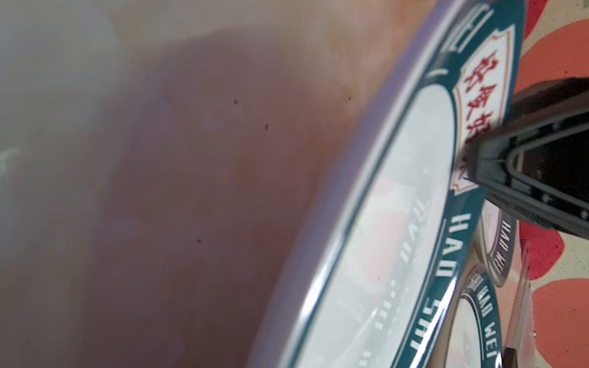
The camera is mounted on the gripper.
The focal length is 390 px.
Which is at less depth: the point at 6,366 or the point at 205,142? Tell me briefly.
That would be the point at 6,366.
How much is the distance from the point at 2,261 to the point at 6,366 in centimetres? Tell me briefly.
Close to 1.8cm.
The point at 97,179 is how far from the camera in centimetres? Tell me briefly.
Somewhere near 7.8cm.
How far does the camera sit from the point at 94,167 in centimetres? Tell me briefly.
The camera is 7.7cm from the point at 94,167.
